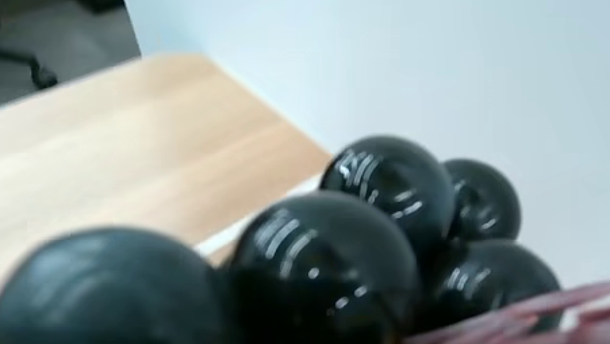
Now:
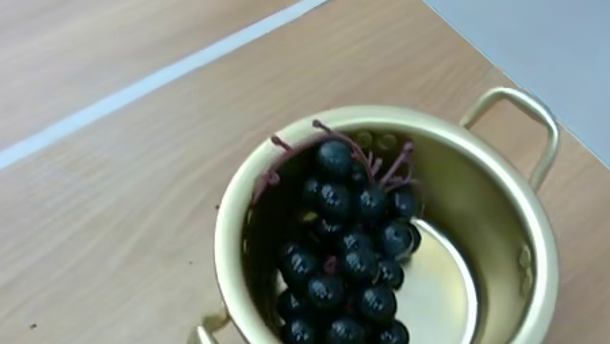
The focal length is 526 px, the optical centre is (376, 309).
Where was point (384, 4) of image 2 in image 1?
hidden
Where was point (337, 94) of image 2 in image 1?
hidden
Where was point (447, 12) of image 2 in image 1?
hidden
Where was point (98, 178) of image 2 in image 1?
out of view
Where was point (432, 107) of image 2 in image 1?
hidden
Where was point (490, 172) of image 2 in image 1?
out of view
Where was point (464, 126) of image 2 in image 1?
out of view
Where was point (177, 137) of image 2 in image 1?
out of view
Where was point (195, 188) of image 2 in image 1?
out of view
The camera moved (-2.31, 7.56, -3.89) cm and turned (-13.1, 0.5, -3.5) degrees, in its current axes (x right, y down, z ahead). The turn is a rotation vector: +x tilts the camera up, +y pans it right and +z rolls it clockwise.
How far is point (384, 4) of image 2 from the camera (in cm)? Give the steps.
Match in image 1: hidden, so can't triangulate
Estimated depth ≈ 40.8 cm
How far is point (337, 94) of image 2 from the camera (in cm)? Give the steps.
Match in image 1: hidden, so can't triangulate
Estimated depth ≈ 36.8 cm
